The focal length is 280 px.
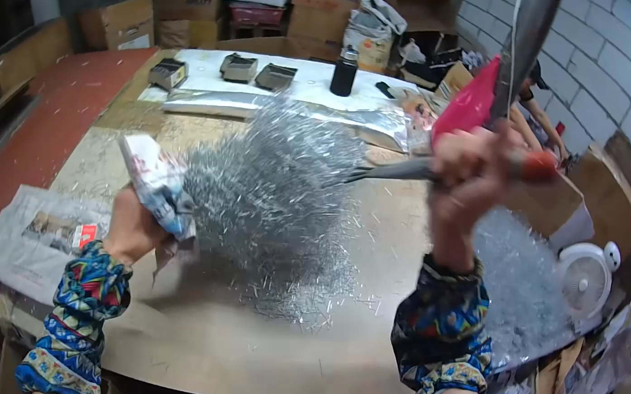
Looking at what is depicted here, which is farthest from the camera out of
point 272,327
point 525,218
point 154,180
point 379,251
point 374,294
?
point 525,218

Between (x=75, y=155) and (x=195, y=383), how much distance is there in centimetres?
64.9

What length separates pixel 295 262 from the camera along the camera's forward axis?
523mm

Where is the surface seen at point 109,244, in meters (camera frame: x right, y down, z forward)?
(-0.236, 0.056, 0.254)

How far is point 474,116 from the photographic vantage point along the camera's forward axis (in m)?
0.585

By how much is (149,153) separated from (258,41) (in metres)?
1.706

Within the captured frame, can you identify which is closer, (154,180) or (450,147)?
(450,147)

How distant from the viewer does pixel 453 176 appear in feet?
0.723

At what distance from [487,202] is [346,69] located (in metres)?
0.838

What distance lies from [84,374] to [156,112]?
2.390 feet

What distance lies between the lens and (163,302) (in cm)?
41.2

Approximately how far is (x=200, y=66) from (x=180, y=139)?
416 mm

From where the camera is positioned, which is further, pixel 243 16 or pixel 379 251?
pixel 243 16

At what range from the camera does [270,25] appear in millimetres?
1952

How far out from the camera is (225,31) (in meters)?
1.994

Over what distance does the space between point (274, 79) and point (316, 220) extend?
0.520m

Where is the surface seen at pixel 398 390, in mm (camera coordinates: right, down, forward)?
(170, 359, 417)

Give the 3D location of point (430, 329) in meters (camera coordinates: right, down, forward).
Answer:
(0.136, 0.148, 0.272)

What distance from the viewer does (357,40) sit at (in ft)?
5.764

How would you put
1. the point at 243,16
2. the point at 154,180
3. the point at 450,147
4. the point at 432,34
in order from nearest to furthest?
the point at 450,147
the point at 154,180
the point at 243,16
the point at 432,34

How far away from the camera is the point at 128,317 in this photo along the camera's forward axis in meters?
0.374

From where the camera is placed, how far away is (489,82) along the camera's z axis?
21.52 inches

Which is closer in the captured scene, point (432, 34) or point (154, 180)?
point (154, 180)
